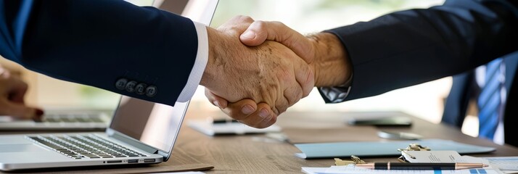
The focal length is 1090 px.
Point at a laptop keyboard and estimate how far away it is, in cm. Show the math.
Location: (85, 147)
Edges: (28, 137), (146, 156)
Size in the image = sqrt((146 - 28)**2 + (156 - 137)**2) = 120 px
Actual size ~ 15.9 cm
Distance from the camera = focal length * actual size / size in the image = 1090 * 15.9 / 120 = 144.4 cm
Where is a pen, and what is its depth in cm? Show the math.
Location: (421, 166)
Edges: (356, 166), (487, 166)
Size in the image = 487 - 356 = 131 px
Actual size ~ 16.0 cm
Distance from the camera = focal length * actual size / size in the image = 1090 * 16.0 / 131 = 133.1 cm
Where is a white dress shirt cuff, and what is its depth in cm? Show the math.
Location: (197, 64)
Edges: (186, 101), (204, 25)
Size in the image = sqrt((204 - 186)**2 + (101 - 25)**2) = 78 px
Actual size ~ 10.3 cm
Distance from the camera = focal length * actual size / size in the image = 1090 * 10.3 / 78 = 143.9 cm
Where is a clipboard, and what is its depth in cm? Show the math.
Location: (381, 148)
Edges: (296, 154), (493, 148)
Size in the image = sqrt((493 - 296)**2 + (154 - 148)**2) = 197 px
Actual size ~ 27.5 cm
Distance from the camera = focal length * actual size / size in the image = 1090 * 27.5 / 197 = 152.2 cm
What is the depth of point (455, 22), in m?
1.810
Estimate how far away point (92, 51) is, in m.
1.330
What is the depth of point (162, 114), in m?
1.509
